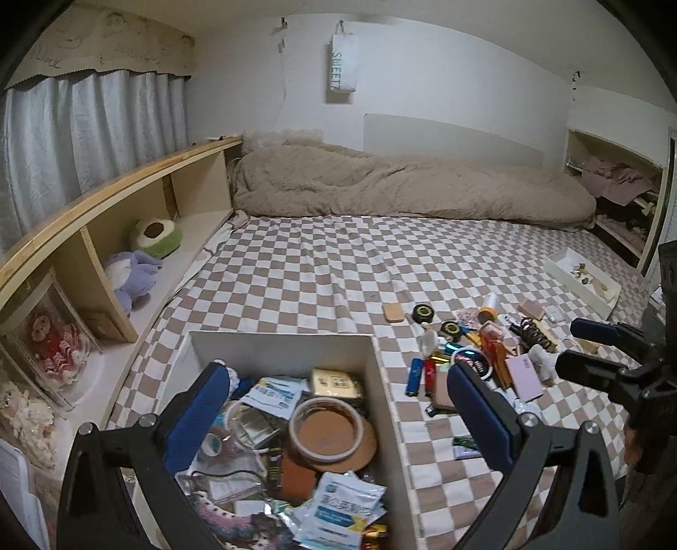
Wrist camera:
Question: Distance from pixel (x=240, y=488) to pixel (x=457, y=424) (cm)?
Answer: Estimated: 32.2 cm.

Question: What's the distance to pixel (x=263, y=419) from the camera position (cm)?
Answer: Looks like 29.7 cm.

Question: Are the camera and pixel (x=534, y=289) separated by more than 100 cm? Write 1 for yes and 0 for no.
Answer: 0

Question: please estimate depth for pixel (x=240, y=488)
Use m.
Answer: Close to 0.211 m.

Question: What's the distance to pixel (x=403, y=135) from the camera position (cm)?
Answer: 107.4 cm, roughly.

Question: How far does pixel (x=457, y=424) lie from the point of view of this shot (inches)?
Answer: About 13.3 in.

